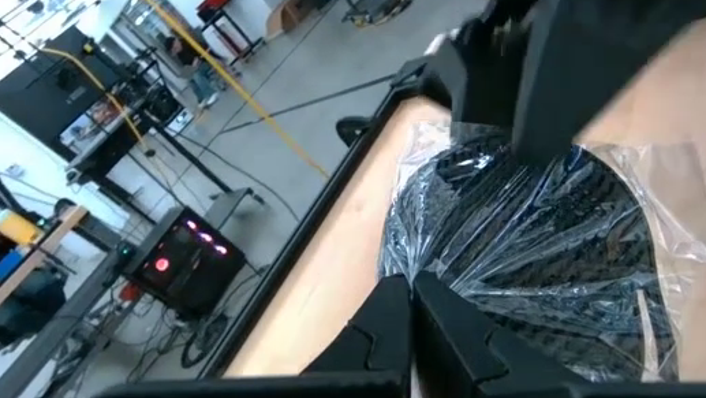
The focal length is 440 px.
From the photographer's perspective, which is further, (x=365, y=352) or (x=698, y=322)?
(x=698, y=322)

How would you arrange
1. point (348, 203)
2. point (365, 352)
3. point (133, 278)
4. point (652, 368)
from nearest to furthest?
point (365, 352), point (652, 368), point (348, 203), point (133, 278)

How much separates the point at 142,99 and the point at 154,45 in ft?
11.997

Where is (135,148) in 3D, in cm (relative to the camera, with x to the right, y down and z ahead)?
(-134.1, -31.1, 277.5)

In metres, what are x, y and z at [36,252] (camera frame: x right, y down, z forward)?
(-1.601, 0.270, 2.263)

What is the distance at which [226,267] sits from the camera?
100.98 inches

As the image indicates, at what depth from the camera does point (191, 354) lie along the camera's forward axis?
2.288 m

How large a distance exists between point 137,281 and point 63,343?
695mm

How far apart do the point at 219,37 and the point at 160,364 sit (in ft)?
16.475

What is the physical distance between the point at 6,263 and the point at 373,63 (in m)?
2.825

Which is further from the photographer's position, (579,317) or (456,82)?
(456,82)

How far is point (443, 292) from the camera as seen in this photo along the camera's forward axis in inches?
3.58

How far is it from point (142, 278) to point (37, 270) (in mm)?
766

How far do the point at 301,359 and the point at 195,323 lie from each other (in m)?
2.251

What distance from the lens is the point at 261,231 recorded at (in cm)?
281.5

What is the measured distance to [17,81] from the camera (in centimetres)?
239.2

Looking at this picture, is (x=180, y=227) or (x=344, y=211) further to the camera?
(x=180, y=227)

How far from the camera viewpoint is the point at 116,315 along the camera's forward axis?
2.568 meters

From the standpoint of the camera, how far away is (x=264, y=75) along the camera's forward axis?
18.617ft

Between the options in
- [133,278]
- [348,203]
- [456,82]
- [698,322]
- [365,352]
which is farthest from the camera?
[133,278]

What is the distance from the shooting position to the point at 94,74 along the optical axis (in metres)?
2.495

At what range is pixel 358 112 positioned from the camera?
3.168m

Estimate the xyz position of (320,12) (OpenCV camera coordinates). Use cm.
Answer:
(-45.2, -258.5, 622.1)
